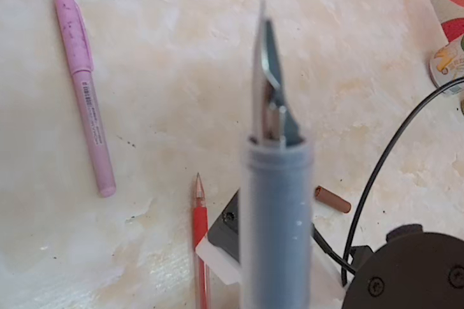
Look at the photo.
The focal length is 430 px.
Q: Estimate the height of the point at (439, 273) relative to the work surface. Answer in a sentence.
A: Measured up from the work surface, the point at (439, 273) is at 0.203 meters.
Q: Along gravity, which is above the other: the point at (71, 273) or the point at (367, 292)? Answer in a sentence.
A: Of the point at (71, 273) and the point at (367, 292), the point at (367, 292) is higher.
